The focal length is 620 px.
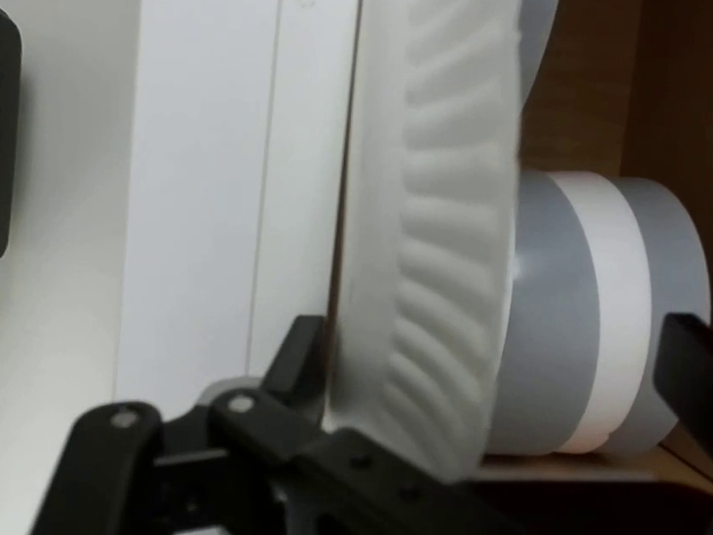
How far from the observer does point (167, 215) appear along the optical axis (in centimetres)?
14.9

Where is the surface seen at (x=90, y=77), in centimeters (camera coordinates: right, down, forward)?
(-19.7, -14.2, 46.6)

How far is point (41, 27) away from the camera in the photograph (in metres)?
0.458

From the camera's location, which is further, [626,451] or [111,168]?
[111,168]

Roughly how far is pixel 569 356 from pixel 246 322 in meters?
0.206

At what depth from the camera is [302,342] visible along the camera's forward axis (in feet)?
0.443

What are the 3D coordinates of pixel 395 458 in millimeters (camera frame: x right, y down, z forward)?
(6, 27, 90)

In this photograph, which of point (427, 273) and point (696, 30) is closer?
point (427, 273)

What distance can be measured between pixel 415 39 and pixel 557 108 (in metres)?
0.399

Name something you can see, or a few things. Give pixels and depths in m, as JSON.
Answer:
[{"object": "plate", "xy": [434, 230], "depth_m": 0.133}]

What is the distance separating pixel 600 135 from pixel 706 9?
0.117 m

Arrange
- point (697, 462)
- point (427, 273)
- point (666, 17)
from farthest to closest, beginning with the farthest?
point (666, 17) → point (697, 462) → point (427, 273)

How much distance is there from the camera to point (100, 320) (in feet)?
1.601

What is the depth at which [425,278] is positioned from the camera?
0.136m

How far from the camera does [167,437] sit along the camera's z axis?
0.358 ft

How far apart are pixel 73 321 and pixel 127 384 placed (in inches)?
14.57

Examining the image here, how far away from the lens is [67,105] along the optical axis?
0.467 metres

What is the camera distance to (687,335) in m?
0.142
